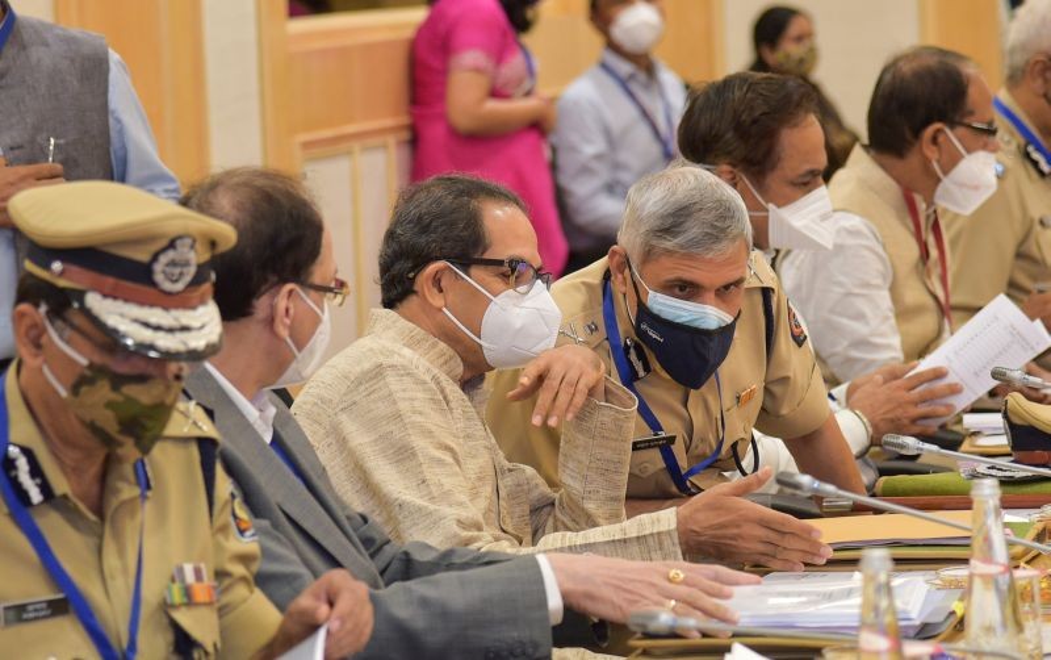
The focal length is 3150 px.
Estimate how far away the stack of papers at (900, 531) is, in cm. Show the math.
Edges: (820, 533), (971, 520)
Actual span ≈ 23.8 cm
Apparent span = sqrt((971 - 820)^2 + (533 - 520)^2) = 152 px
Distance from the camera = focal length * actual span / apparent span = 3150 * 23.8 / 152 = 493.2 cm
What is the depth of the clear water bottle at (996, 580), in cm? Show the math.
Edges: (994, 480), (994, 659)
Actual span ≈ 20.5 cm
Apparent span = 659 - 480 = 179 px
Distance from the camera = focal length * actual span / apparent span = 3150 * 20.5 / 179 = 360.8 cm
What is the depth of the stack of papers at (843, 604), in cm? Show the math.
Edges: (729, 604), (951, 604)
Actual span ≈ 29.0 cm
Apparent span = 951 - 729 = 222 px
Distance from the camera = focal length * actual span / apparent span = 3150 * 29.0 / 222 = 411.5 cm
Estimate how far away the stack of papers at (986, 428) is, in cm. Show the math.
Edges: (962, 426), (1004, 426)
Actual span ≈ 9.0 cm
Apparent span = 1004 - 962 = 42 px
Distance from the camera = focal length * actual span / apparent span = 3150 * 9.0 / 42 = 675.0 cm
